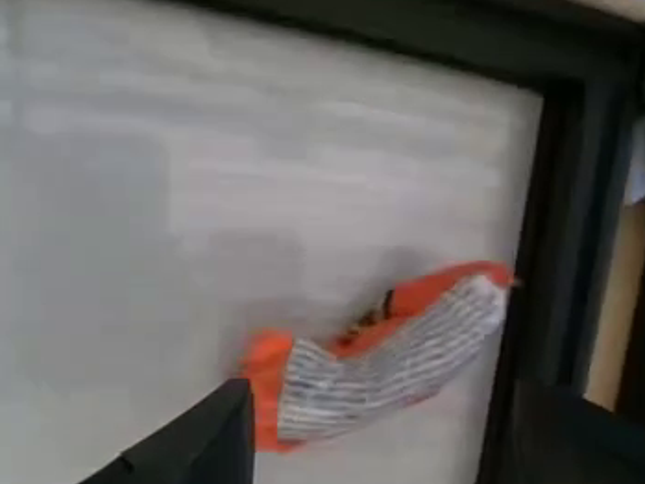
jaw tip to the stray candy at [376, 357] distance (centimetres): 4.7
